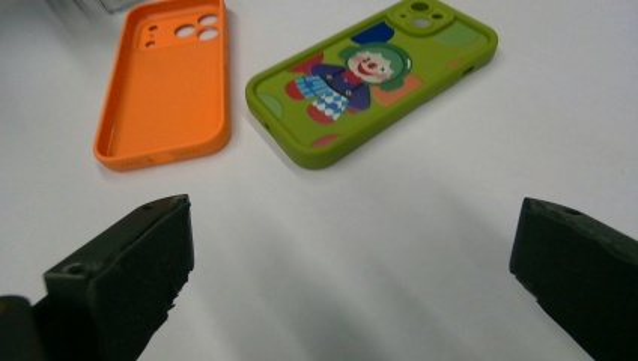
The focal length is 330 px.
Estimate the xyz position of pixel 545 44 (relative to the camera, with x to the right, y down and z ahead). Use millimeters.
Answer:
(144, -87, 205)

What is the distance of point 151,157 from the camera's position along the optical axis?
0.585 ft

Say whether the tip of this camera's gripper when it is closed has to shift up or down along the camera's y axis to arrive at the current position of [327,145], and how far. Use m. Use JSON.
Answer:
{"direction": "up", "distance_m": 0.026}

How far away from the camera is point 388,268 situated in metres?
0.14

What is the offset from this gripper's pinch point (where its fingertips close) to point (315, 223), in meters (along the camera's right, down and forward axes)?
(-0.011, 0.012, 0.042)

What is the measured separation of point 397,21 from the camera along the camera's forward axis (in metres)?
0.21

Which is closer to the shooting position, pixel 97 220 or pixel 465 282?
pixel 465 282

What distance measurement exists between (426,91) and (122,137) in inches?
7.11

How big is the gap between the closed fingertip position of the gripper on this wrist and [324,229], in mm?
43

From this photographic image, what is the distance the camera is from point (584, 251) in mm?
68

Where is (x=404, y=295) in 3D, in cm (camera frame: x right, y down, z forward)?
(3.5, 4.7, 13.3)

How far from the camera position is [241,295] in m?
0.14

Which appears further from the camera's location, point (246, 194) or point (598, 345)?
point (246, 194)

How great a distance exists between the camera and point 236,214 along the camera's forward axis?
16.1 cm

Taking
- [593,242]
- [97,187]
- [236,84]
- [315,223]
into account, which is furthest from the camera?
[236,84]

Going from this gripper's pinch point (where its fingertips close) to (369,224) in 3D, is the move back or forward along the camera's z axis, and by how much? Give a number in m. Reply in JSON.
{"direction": "forward", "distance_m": 0.039}

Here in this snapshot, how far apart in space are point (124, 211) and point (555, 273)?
18.3 centimetres

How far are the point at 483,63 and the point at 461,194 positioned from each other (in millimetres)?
94

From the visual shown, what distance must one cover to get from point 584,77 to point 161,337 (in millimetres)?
256

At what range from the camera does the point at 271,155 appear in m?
0.18

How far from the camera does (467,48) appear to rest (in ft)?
0.64

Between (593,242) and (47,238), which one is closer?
(593,242)

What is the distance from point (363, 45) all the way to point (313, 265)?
14.0 cm

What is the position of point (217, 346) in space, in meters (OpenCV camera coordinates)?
(-0.040, 0.066, 0.130)

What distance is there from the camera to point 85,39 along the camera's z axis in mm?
262

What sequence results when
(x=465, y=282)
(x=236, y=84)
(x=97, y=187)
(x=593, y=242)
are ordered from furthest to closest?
(x=236, y=84) > (x=97, y=187) > (x=465, y=282) > (x=593, y=242)

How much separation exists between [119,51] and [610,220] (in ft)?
0.98
